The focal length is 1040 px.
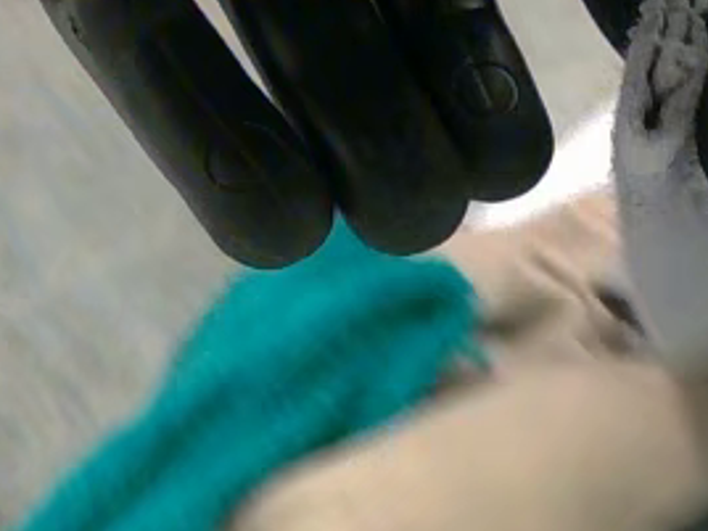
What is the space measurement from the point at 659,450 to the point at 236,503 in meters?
0.120

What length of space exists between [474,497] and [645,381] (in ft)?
0.186

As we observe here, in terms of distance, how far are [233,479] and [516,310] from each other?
161mm

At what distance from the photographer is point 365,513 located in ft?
0.860

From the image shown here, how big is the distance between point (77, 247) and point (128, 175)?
5.1 cm

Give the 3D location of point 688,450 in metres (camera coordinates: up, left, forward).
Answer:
(-0.043, -0.077, 0.232)

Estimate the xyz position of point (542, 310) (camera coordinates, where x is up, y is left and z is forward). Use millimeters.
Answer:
(-18, -74, 403)

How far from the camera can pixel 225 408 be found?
0.980ft

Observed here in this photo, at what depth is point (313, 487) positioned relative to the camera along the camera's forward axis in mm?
282

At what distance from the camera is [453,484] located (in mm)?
259

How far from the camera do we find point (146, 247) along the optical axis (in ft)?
2.100

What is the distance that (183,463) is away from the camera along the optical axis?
0.300m

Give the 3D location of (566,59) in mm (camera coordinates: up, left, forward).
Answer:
(132, -135, 650)

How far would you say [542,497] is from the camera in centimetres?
24.0

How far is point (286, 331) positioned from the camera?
1.015 feet

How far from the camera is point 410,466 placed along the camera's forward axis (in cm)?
27.3
